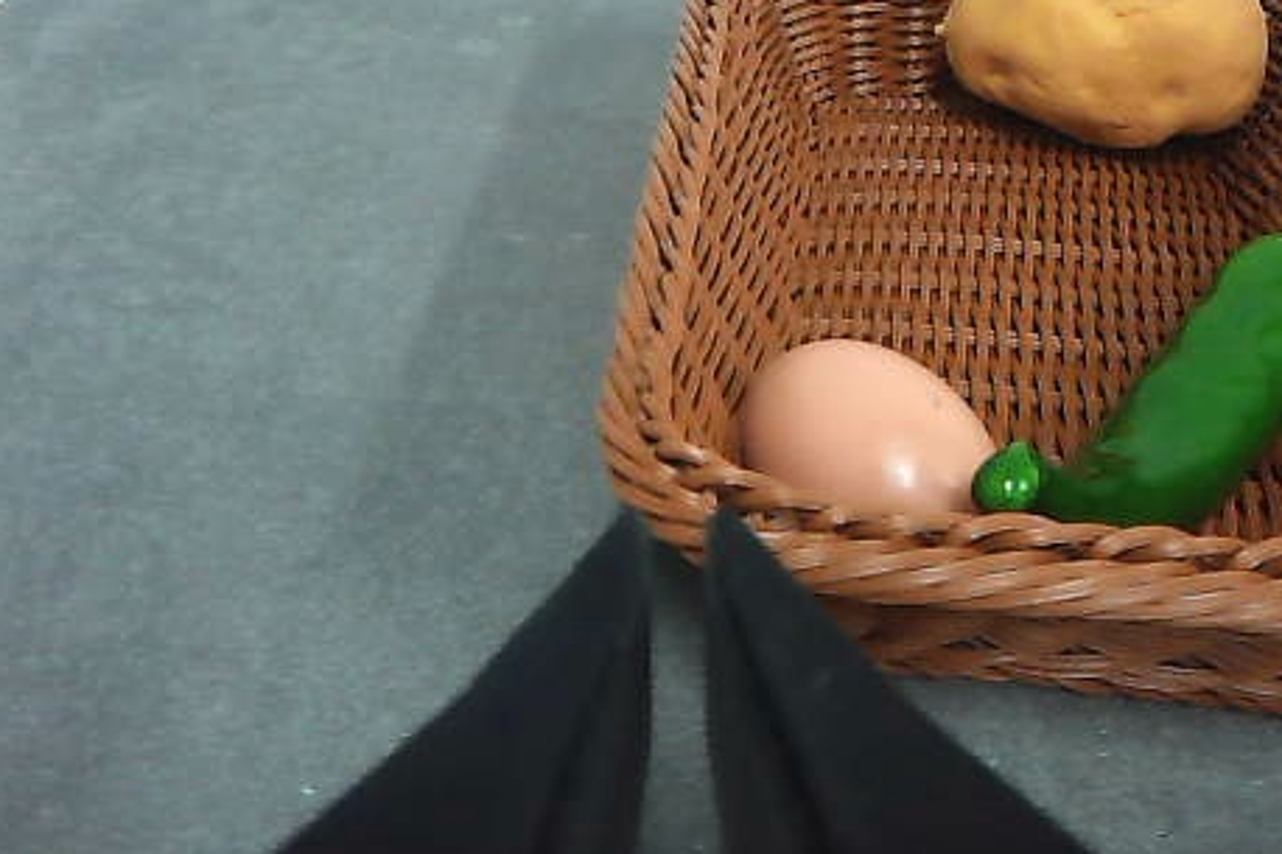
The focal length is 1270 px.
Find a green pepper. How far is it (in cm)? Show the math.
Pixel: (1205, 379)
Endpoints: (1161, 351), (1256, 462)
Size in the image = sqrt((1256 - 1161)^2 + (462 - 351)^2) = 146 px
Physical size ≈ 3.0 cm
Depth = focal length * physical size / size in the image = 1270 * 3.0 / 146 = 26.1 cm
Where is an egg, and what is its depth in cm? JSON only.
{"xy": [866, 421], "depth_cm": 24.1}
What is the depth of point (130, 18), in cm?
49.7
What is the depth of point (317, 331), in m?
0.34
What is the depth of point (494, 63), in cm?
47.5
